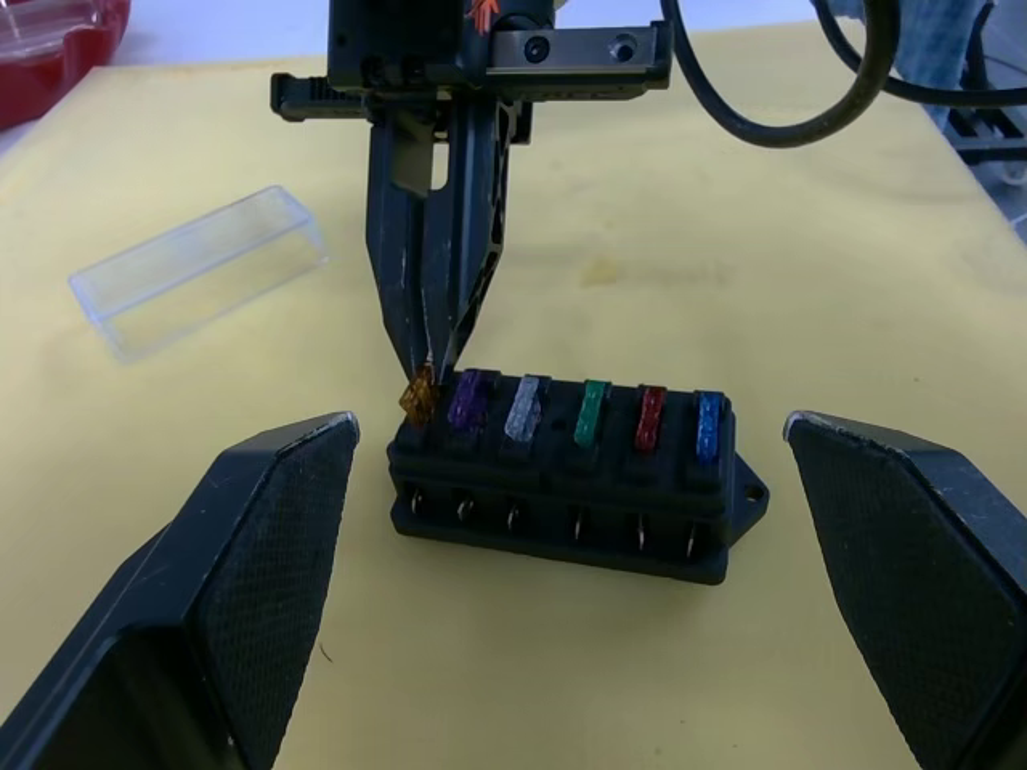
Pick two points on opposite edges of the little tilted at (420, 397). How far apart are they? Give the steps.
True size ≈ 1.3 cm
Opposite edges: (408, 420), (433, 377)
Size in pixels = √((433 - 408)² + (420 - 377)²) = 50 px
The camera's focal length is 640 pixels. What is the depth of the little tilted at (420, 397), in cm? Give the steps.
Depth = focal length × true size / size in pixels = 640 × 1.3 / 50 = 16.6 cm
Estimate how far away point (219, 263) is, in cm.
26.8
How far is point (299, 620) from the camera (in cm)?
7.8
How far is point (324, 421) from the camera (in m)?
0.094
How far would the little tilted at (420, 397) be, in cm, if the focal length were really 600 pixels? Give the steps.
Depth = focal length × true size / size in pixels = 600 × 1.3 / 50 = 15.6 cm
